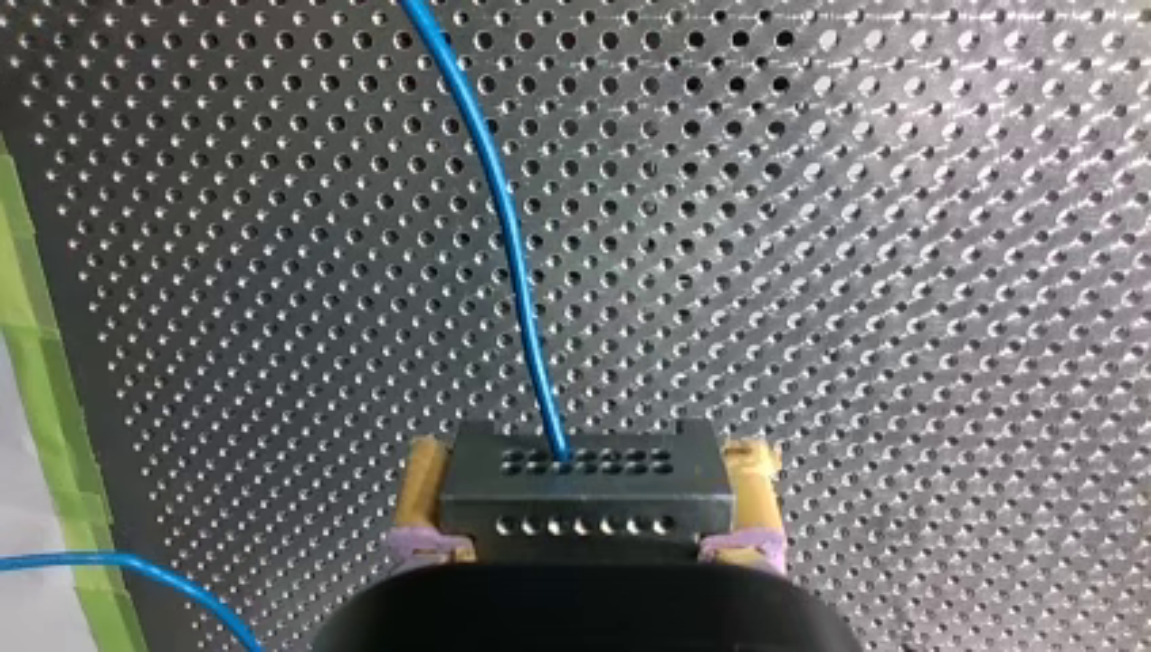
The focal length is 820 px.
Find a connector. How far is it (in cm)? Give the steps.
Pixel: (585, 506)
Edges: (441, 490), (731, 490)
Span in the image = 731 - 441 = 290 px
True span ~ 4.0 cm
Depth = focal length * true span / span in the image = 820 * 4.0 / 290 = 11.3 cm
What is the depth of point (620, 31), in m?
0.381
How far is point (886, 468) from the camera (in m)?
0.470
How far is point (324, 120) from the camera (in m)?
0.420
